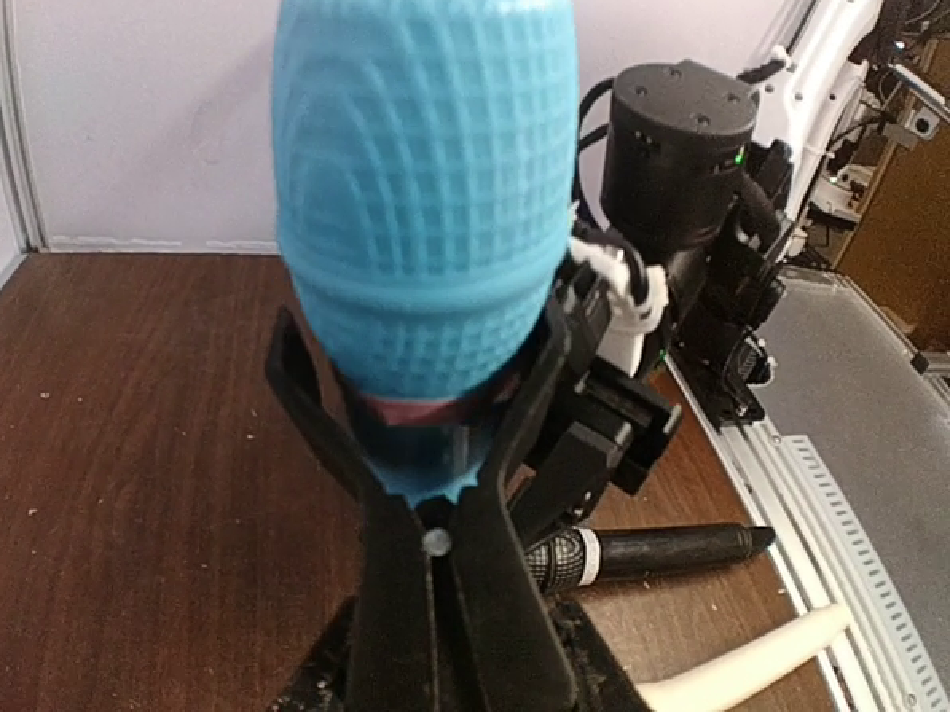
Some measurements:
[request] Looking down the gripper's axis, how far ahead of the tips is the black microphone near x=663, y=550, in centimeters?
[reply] Along the tool axis, the black microphone near x=663, y=550 sits beyond the tool tip by 16.9cm.
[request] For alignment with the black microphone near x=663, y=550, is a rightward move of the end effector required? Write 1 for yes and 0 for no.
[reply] 1
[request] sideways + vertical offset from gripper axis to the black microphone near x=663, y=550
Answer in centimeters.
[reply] The sideways and vertical offset from the gripper's axis to the black microphone near x=663, y=550 is 13.3cm right and 16.3cm down.
